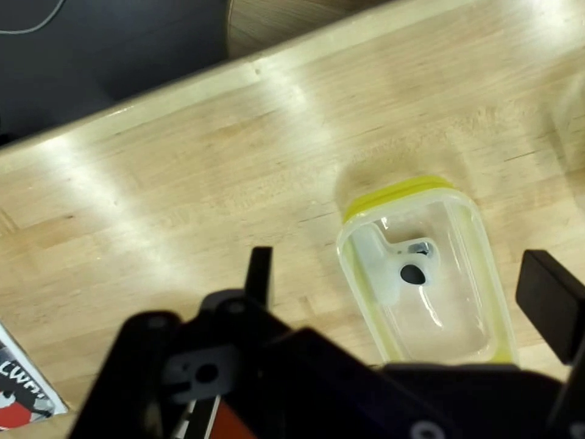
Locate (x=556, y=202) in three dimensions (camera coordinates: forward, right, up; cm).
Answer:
(38.0, 23.1, 1.5)

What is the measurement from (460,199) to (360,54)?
0.151 meters

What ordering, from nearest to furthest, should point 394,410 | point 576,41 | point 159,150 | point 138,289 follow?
point 394,410 < point 576,41 < point 159,150 < point 138,289

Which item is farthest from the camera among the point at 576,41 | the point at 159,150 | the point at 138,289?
the point at 138,289

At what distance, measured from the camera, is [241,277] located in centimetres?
44.5

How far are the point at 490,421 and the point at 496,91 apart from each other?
32.3 cm

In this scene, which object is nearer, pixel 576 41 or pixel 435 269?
pixel 576 41

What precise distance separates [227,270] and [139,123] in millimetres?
157

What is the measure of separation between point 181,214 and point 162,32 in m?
1.074

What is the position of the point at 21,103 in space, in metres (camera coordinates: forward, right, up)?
(1.449, -0.844, 0.361)

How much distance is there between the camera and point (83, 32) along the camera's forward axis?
1.334 m

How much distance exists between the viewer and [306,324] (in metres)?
0.465

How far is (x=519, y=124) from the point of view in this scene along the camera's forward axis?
0.354 meters

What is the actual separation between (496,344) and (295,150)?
0.961ft

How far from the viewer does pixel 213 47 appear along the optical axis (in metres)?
1.314

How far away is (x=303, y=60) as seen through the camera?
13.72 inches

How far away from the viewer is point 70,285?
470mm

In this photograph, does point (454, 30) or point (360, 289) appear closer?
point (454, 30)

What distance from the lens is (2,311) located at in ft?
1.625

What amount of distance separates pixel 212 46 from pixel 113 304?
102.5 cm

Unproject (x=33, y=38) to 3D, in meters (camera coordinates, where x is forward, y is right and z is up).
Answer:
(1.356, -0.757, 0.530)

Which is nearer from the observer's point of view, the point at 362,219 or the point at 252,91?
the point at 252,91

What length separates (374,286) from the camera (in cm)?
42.1
